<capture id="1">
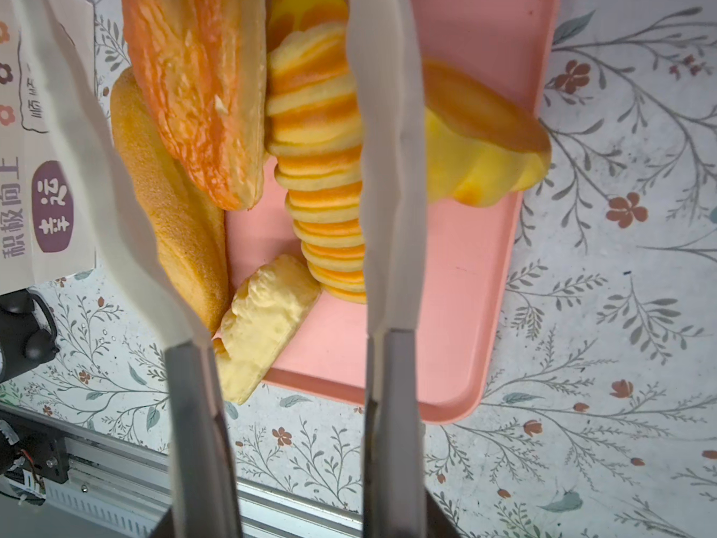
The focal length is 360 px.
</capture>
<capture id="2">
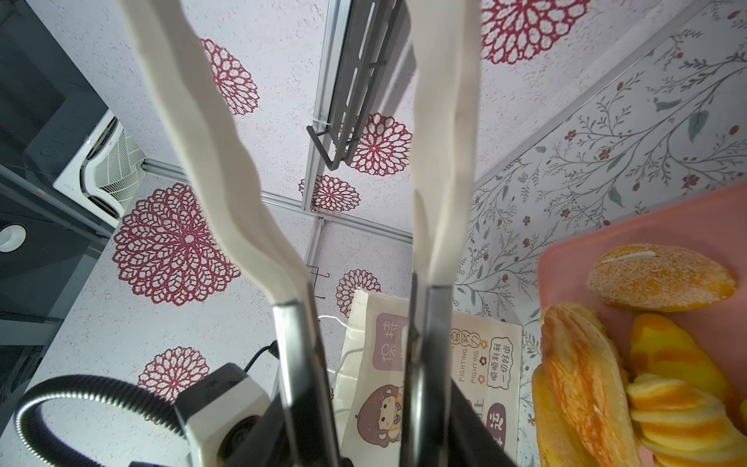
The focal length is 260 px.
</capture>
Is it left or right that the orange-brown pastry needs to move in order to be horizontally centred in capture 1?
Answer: Right
